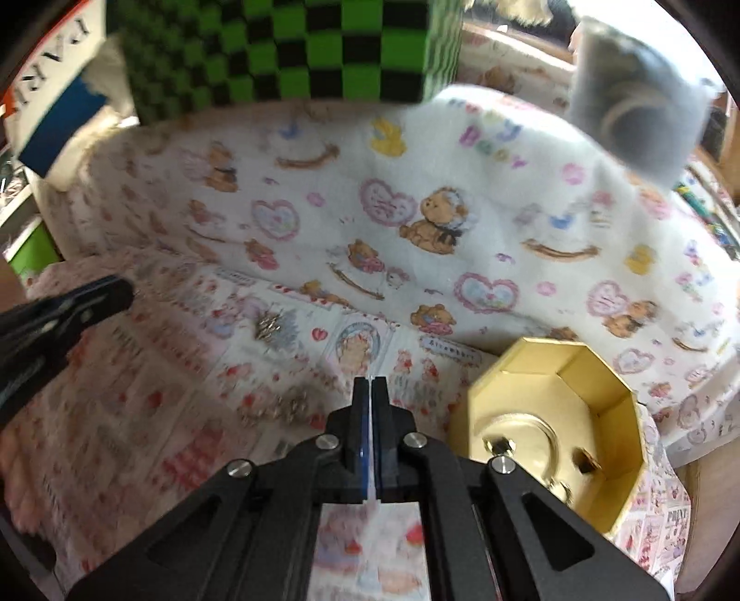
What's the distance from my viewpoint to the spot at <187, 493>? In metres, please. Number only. 0.111
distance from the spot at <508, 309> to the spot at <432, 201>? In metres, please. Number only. 0.076
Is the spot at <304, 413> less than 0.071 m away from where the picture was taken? no
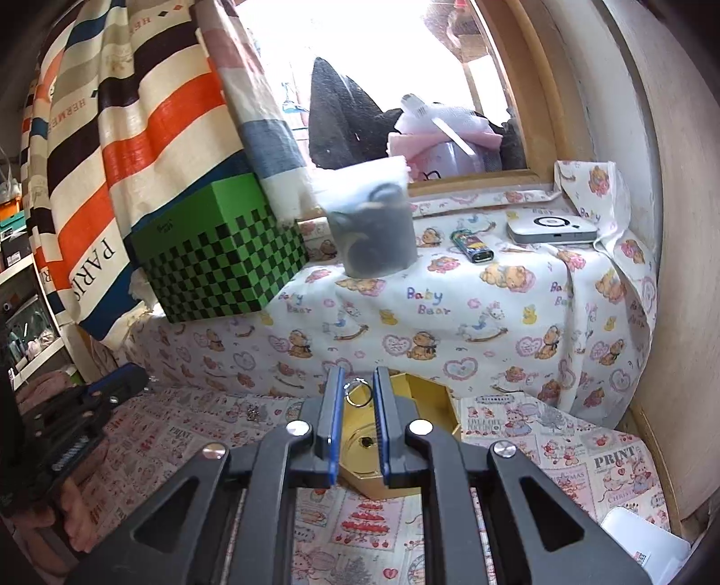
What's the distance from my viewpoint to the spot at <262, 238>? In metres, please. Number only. 0.267
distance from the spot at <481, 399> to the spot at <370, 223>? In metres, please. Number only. 0.213
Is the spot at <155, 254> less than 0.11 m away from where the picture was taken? no
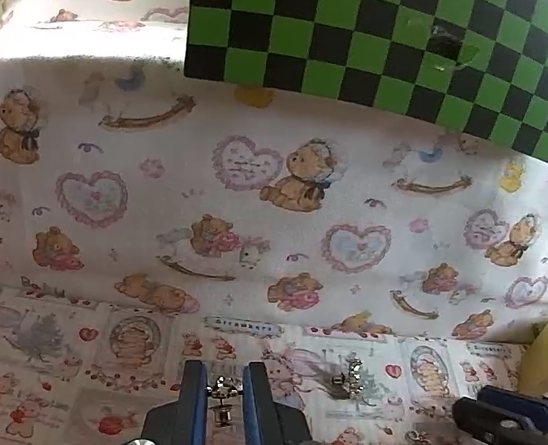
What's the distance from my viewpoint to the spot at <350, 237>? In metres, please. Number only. 0.197
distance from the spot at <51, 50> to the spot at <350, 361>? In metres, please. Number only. 0.220
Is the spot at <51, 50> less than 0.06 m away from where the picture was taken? no
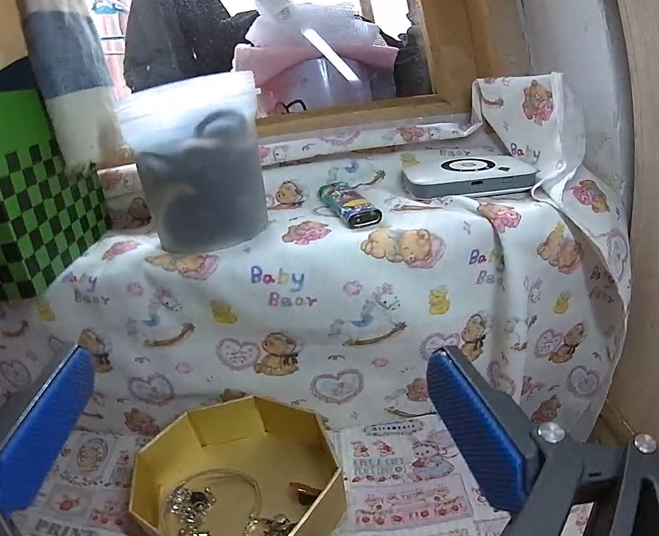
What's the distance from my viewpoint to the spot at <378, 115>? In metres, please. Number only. 0.345
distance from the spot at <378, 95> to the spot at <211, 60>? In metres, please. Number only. 0.248
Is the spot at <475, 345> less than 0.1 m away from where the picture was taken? no
